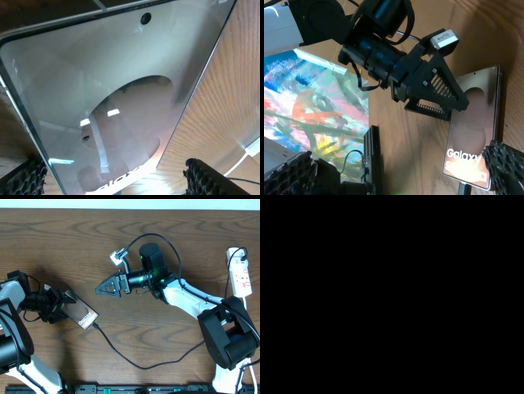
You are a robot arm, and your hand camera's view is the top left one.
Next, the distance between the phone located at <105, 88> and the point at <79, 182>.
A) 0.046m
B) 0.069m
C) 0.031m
B
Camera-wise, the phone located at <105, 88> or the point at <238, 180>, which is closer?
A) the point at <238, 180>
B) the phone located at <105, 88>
B
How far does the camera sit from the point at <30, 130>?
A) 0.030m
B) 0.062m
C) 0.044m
B
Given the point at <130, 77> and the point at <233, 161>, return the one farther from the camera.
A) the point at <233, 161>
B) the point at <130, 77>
A
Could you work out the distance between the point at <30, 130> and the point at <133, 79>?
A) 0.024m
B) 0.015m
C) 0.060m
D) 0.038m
D
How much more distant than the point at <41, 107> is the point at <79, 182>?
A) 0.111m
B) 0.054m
B
